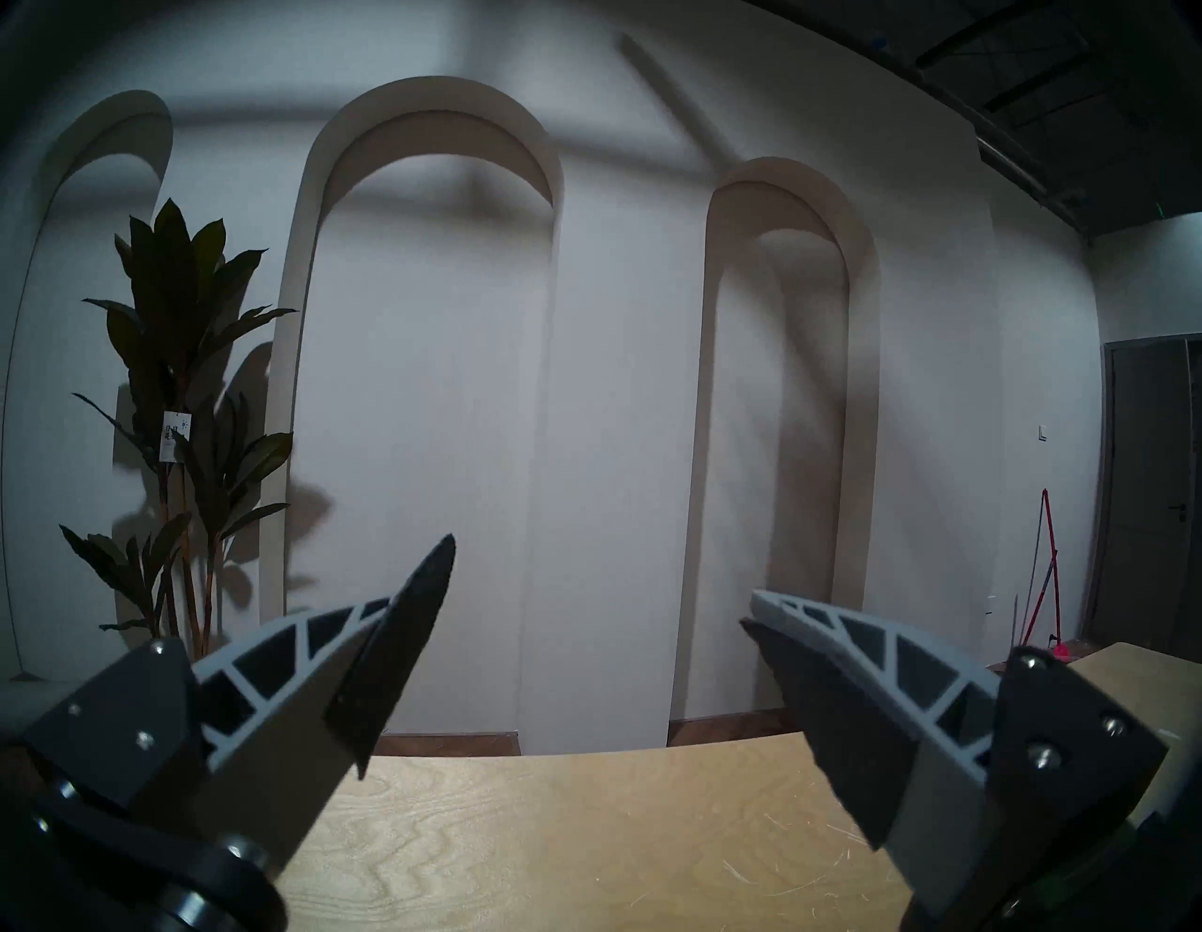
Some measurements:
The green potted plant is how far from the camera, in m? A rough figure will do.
about 1.06 meters
